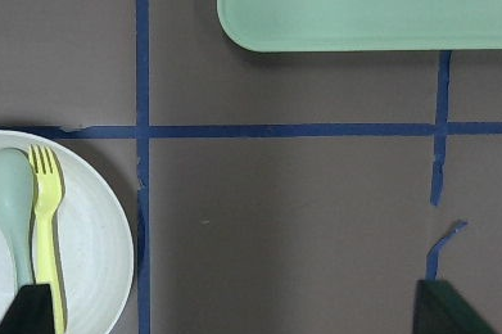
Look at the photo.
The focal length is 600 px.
**Approach-axis distance from fingertips to the fork seen at column 43, row 157, please. In inches, please.**
roughly 11.7 inches

**Would the gripper have to move left or right to meet the fork seen at column 43, row 157?**
left

